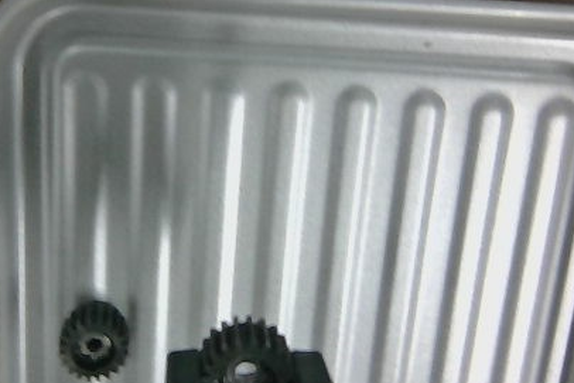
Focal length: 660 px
- How wide is the small black bearing gear at (95, 339) where the fingers would close on it?
1: 1.0cm
2: 2.1cm
3: 8.2cm
4: 4.1cm
- 2
- From this vantage point, how far off is the small black bearing gear at (95, 339)?
1: 42.3cm
2: 20.4cm
- 2
